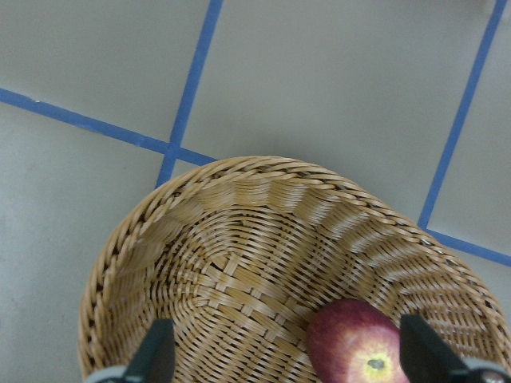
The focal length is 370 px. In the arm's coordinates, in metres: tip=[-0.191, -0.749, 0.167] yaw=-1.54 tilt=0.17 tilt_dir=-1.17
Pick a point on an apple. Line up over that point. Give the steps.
Apple: at (352, 339)
Going straight down, the gripper lands at: (244, 253)
Offset right in the image ~ 0.073 m
Offset up in the image ~ -0.059 m
Image right, in the arm's axes = (cos(yaw), sin(yaw)) = (cos(-1.54), sin(-1.54)) = (0.031, -1.000)
Image up, in the arm's axes = (-sin(yaw), cos(yaw)) = (1.000, 0.031)
Move = offset right * image right + offset up * image up = 0.073 * (0.031, -1.000) + (-0.059) * (1.000, 0.031) = (-0.057, -0.075) m
New position = tip + move = (-0.191, -0.749) + (-0.057, -0.075) = (-0.248, -0.824) m
Length of the move = sqrt((-0.057)**2 + (-0.075)**2) = 0.094 m
Lined up before the move (within 0.02 m)? 0.094 >= 0.02, so no
